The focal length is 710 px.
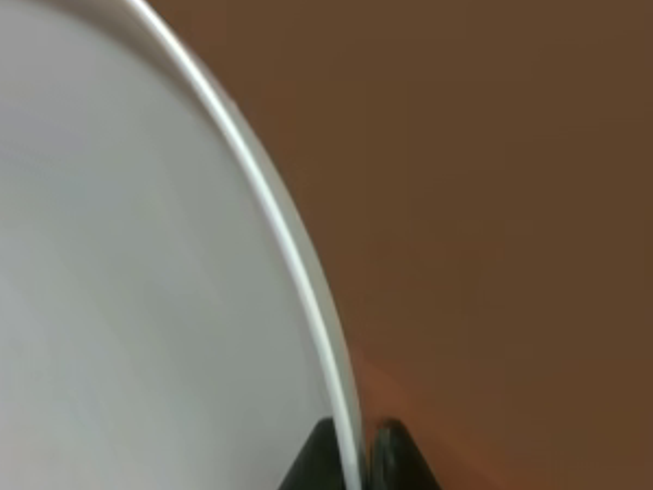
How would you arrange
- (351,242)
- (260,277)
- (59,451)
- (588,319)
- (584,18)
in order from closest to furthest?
(260,277), (59,451), (584,18), (588,319), (351,242)

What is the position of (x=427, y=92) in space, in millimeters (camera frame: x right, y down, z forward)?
(57, -85, 387)

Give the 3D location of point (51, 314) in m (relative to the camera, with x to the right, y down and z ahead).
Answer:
(-0.050, 0.013, 0.133)

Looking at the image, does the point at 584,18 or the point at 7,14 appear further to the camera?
the point at 584,18

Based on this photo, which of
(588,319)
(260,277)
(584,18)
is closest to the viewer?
(260,277)

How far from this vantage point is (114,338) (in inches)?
5.01

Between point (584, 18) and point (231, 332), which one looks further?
point (584, 18)

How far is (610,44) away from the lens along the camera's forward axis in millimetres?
333

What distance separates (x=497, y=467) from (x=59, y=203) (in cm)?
42.0

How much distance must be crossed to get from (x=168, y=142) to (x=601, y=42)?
0.28 metres

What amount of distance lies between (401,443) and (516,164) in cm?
32.1

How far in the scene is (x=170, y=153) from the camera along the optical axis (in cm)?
11.4

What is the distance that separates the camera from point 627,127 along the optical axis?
348 millimetres

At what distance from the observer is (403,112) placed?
0.40 metres

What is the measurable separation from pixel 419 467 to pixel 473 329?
0.38 metres

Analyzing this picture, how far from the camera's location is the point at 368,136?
1.364 feet

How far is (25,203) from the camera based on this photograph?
13.0cm

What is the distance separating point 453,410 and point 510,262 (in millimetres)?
123

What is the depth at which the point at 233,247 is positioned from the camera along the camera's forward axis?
11.3cm

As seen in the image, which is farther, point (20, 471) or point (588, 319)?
point (588, 319)

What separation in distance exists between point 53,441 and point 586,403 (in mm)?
370

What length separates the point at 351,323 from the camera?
487mm

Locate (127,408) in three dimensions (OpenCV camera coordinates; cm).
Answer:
(-3.5, 2.8, 12.8)
